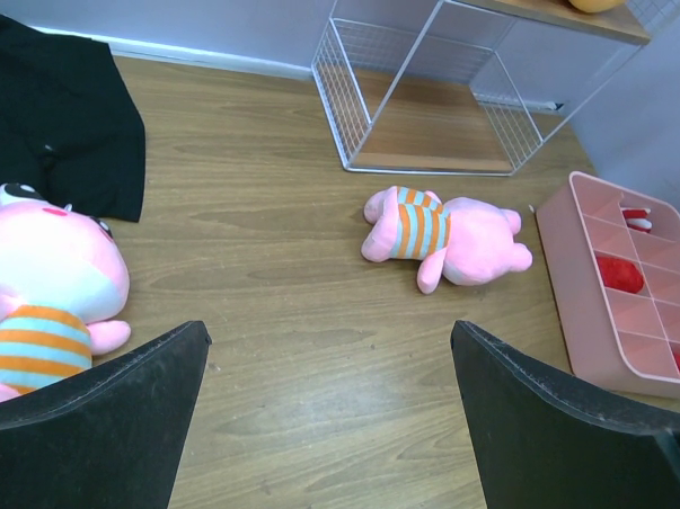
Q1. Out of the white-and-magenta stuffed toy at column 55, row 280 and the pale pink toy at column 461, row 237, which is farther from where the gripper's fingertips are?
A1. the pale pink toy

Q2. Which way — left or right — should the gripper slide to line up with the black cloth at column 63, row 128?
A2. left

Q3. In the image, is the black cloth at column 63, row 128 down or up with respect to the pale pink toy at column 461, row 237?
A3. up

